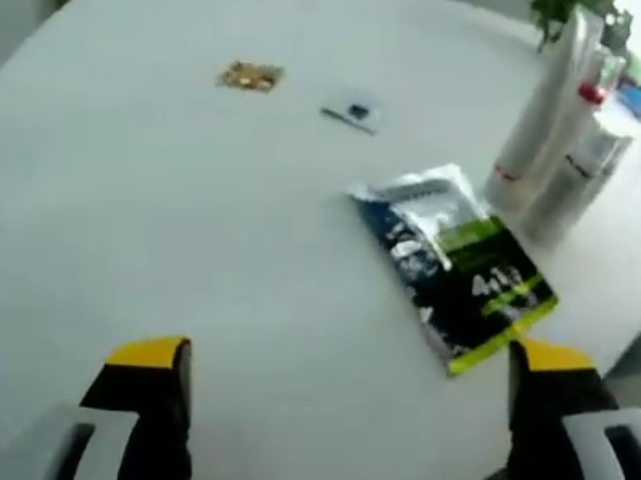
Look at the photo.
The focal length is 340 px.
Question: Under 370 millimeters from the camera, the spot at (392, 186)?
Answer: Yes

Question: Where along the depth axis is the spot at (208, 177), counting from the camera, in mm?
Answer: 255 millimeters

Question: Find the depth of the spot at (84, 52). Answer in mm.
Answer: 365 millimeters

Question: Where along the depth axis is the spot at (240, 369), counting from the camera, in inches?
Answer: 6.9 inches

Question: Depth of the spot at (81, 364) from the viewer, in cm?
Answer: 15.4 centimeters

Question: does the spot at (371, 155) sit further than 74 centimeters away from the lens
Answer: No

